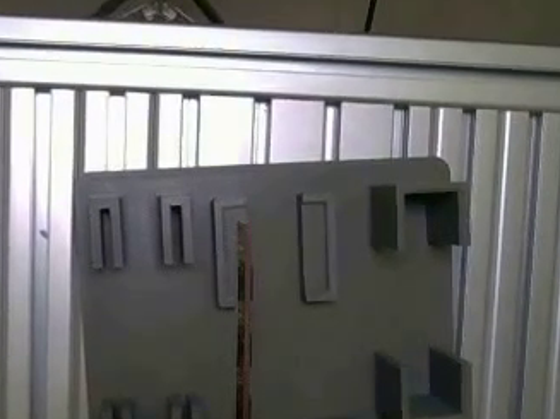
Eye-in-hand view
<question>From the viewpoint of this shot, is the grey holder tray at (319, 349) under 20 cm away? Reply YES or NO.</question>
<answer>NO.</answer>
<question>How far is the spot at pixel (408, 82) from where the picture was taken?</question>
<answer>39.6 cm.</answer>
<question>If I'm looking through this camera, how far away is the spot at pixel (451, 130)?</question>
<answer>40.2 cm.</answer>
